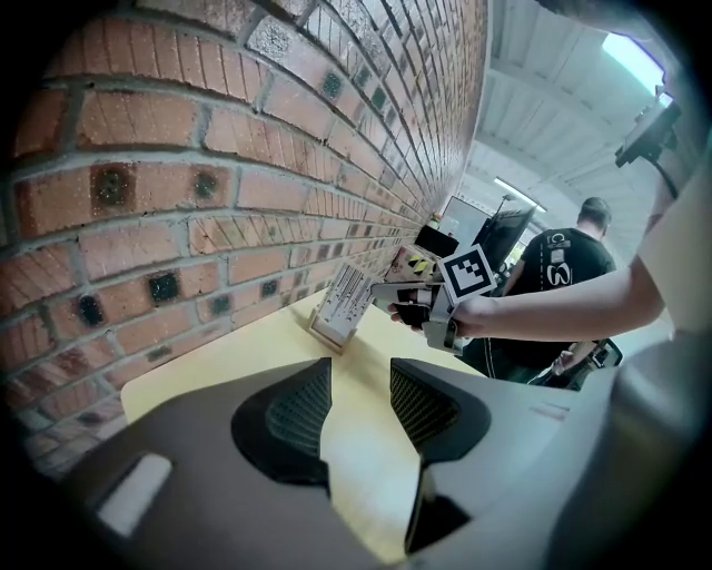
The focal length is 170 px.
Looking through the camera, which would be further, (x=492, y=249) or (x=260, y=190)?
(x=492, y=249)

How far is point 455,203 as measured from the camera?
2423mm

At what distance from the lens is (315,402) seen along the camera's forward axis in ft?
0.253

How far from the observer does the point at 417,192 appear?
821 millimetres

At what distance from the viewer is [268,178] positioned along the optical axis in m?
0.192

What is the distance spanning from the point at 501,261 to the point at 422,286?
184.0 centimetres

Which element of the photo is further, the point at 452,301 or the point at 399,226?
the point at 399,226

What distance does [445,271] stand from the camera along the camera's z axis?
0.210 m

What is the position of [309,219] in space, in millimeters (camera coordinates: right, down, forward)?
(-93, -117, 309)

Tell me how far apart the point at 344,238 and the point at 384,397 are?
1.306 ft

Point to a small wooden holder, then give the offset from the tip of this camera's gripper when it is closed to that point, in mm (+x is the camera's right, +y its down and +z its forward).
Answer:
(330,331), offset (-65, 54, 232)

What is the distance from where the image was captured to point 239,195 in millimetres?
172

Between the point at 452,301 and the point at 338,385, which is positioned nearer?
the point at 452,301

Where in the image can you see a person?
(573,267)

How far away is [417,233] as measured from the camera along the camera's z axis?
158.1 centimetres

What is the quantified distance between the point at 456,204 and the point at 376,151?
2.776 m

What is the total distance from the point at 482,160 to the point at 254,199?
4.265m

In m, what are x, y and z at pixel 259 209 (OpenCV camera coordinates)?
(-0.139, -0.099, 0.208)

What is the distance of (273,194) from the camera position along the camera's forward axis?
21.2 cm
